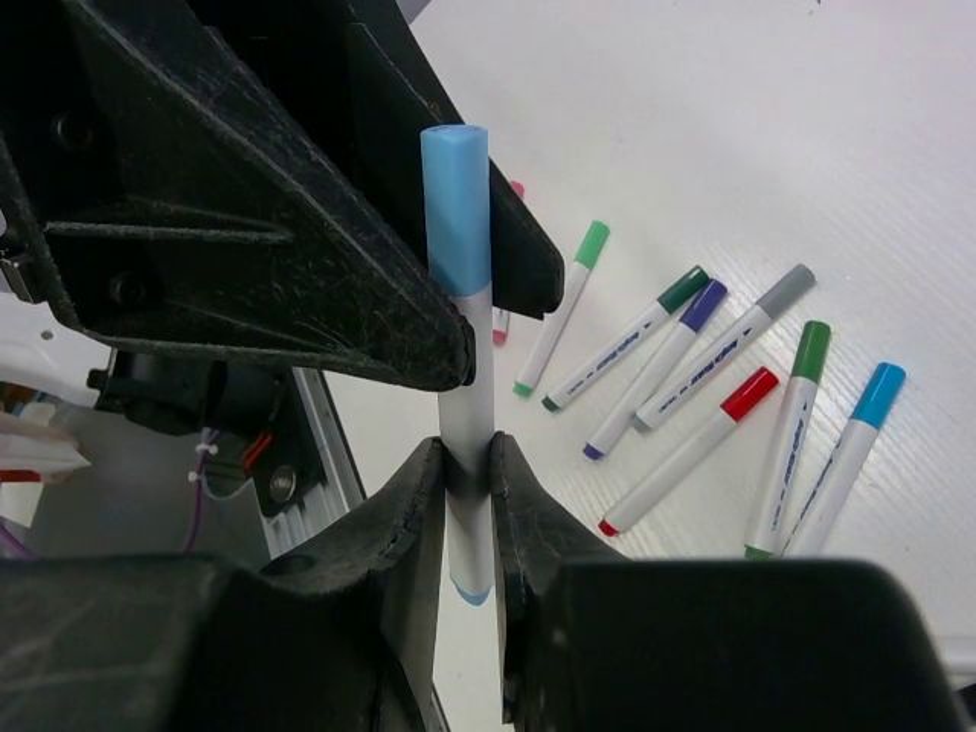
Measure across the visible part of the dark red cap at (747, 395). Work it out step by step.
True size ≈ 3.0 cm
Edges: (727, 414), (772, 373)
Apparent size = √((772 - 727)² + (414 - 373)²) = 61 px
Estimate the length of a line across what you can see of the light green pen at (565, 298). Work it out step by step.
True size ≈ 12.1 cm
Edges: (520, 393), (602, 223)
Apparent size = √((602 - 520)² + (393 - 223)²) = 189 px
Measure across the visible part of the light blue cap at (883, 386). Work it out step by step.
True size ≈ 2.8 cm
Edges: (866, 421), (894, 365)
Apparent size = √((894 - 866)² + (421 - 365)²) = 63 px
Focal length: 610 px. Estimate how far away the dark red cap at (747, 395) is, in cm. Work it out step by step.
Depth = focal length × true size / apparent size = 610 × 3.0 / 61 = 30.0 cm
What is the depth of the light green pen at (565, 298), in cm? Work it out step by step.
Depth = focal length × true size / apparent size = 610 × 12.1 / 189 = 39.1 cm
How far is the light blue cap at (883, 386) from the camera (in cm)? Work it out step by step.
Depth = focal length × true size / apparent size = 610 × 2.8 / 63 = 27.1 cm
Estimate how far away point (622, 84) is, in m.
0.414
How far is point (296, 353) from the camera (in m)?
0.110
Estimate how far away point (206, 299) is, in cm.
11.6
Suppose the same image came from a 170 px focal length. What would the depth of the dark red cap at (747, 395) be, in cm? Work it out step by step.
Depth = focal length × true size / apparent size = 170 × 3.0 / 61 = 8.4 cm
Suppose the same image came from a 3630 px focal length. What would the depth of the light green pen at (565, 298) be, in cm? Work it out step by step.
Depth = focal length × true size / apparent size = 3630 × 12.1 / 189 = 232.4 cm
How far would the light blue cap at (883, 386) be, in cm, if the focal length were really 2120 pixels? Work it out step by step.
Depth = focal length × true size / apparent size = 2120 × 2.8 / 63 = 94.2 cm
